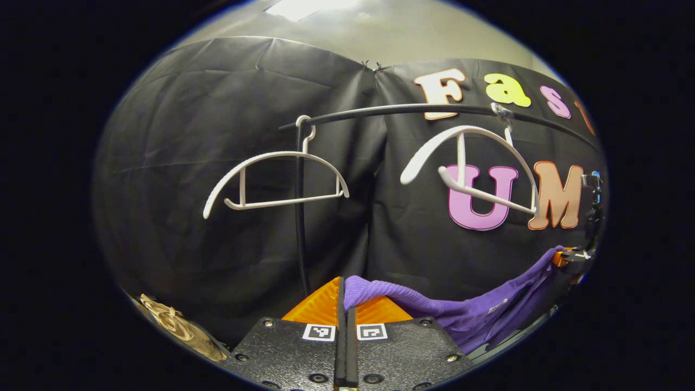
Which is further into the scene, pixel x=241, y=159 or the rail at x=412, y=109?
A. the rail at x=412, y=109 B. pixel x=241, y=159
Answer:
B.
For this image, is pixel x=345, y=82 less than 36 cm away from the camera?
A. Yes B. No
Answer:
B.
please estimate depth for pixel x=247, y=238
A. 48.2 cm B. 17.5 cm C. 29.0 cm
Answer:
A.
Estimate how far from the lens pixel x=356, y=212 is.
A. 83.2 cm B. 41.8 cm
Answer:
A.
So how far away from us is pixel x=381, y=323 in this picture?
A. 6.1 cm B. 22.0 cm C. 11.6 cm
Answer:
A.
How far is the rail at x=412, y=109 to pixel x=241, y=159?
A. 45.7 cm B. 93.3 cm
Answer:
A.
